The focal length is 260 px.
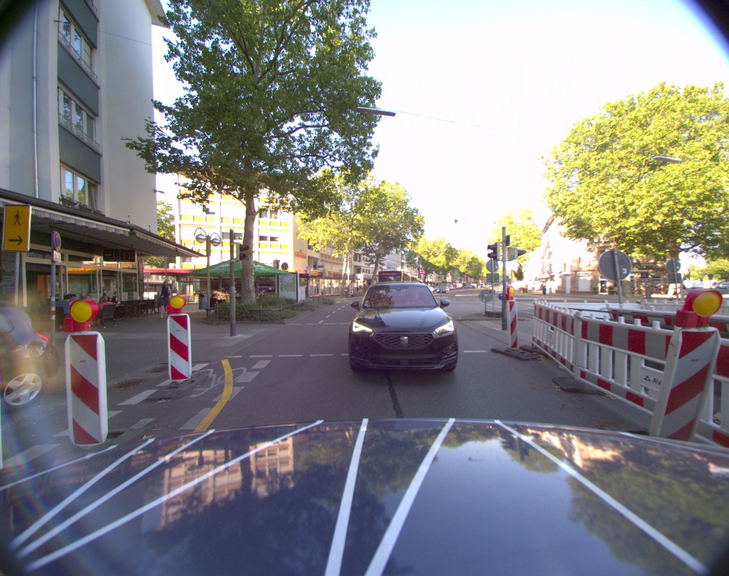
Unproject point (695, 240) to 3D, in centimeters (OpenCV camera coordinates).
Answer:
(3526, -534, 2738)

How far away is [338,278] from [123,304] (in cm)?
3268

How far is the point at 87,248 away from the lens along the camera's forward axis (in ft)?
37.6

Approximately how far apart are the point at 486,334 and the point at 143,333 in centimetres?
1190

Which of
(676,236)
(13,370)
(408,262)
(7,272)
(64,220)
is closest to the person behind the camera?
(13,370)

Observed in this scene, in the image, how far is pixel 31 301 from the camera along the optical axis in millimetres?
9053

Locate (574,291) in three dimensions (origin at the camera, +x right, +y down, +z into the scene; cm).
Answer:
(3411, 5, 4183)

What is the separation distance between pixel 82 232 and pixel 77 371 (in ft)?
33.8

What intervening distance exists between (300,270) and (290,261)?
2710 millimetres

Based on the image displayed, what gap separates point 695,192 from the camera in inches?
801

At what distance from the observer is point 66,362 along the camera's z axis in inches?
87.4

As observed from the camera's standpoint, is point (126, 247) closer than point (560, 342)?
No

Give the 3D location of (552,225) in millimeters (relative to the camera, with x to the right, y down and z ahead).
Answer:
(42305, -14785, 58124)

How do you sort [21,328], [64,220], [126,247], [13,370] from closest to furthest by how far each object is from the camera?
1. [13,370]
2. [21,328]
3. [64,220]
4. [126,247]

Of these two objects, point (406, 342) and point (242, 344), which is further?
point (242, 344)

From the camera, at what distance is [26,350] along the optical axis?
3409 millimetres

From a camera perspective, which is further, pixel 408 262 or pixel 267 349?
pixel 408 262

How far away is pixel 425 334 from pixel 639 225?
37101 millimetres

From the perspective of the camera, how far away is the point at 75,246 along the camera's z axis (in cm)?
1070

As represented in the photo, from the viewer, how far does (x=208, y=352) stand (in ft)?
22.0

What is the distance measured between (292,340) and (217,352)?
2.06 meters

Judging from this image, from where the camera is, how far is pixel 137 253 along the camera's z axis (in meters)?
13.9

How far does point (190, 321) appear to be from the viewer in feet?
41.0
